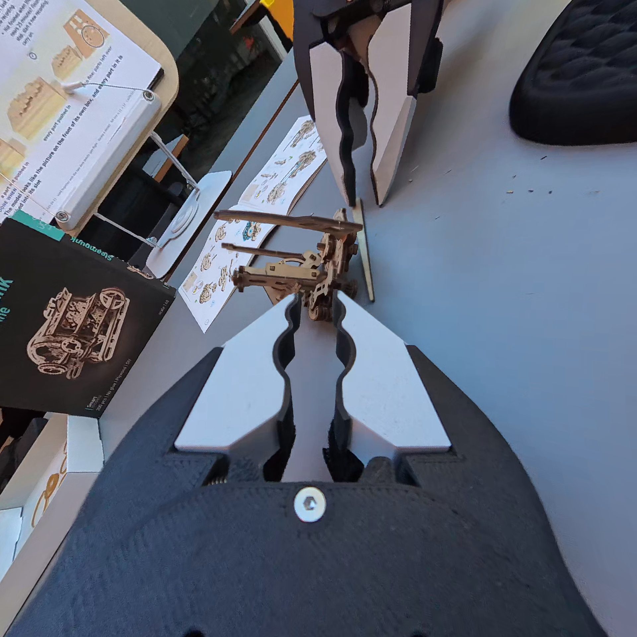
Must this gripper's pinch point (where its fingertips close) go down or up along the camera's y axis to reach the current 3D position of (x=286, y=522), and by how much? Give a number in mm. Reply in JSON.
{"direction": "down", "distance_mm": 51}

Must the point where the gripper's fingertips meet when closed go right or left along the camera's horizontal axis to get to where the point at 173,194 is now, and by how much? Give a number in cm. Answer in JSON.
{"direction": "left", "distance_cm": 66.4}

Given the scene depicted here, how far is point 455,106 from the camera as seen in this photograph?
8.09 inches

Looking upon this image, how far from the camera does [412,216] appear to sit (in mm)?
185

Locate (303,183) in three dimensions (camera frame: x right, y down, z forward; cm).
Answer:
(-1.6, -14.5, 28.8)

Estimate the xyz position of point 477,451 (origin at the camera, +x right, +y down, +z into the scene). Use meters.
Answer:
(0.037, 0.031, 0.063)

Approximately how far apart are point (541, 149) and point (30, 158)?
1.704 ft

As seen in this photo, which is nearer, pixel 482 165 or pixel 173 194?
pixel 482 165

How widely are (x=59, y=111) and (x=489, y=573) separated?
0.539m

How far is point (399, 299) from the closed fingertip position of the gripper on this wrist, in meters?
0.051

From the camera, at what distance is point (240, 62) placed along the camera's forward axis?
12.472 ft

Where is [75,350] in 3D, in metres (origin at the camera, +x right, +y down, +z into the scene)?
(-0.291, 0.038, 0.320)

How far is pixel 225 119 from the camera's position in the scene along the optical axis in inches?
164.19

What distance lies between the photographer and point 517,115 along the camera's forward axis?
0.157 metres

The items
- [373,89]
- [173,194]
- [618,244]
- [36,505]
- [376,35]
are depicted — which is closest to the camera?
[618,244]

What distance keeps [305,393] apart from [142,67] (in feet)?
1.542

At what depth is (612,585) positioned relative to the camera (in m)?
0.079

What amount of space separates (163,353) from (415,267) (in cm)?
30.8

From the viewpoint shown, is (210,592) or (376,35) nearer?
(210,592)

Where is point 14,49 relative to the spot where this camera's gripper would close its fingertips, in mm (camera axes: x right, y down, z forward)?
(-348, -294, 154)

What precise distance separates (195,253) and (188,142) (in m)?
5.223

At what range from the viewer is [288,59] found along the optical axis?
0.571m

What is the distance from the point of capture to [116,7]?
33.4 centimetres

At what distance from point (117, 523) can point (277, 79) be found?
74.3 centimetres

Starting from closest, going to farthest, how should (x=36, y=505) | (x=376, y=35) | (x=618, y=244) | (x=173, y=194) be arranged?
(x=618, y=244) → (x=376, y=35) → (x=36, y=505) → (x=173, y=194)

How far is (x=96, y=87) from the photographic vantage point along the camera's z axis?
1.108 ft

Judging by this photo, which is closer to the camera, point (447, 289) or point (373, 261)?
point (447, 289)
